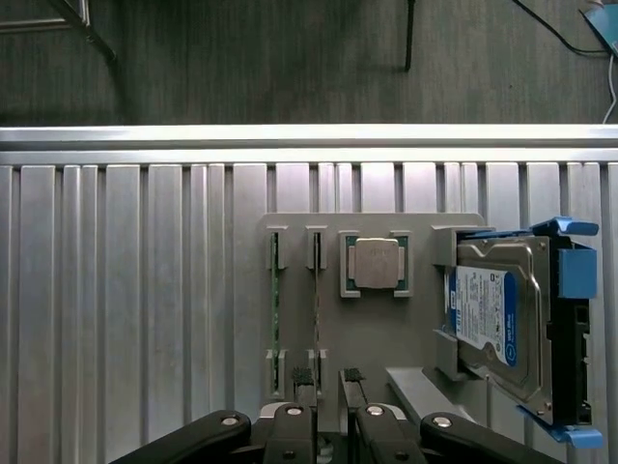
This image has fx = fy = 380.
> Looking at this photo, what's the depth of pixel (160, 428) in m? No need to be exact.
0.35
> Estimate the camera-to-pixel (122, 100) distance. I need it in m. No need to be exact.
1.19
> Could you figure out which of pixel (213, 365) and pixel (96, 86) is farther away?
pixel (96, 86)
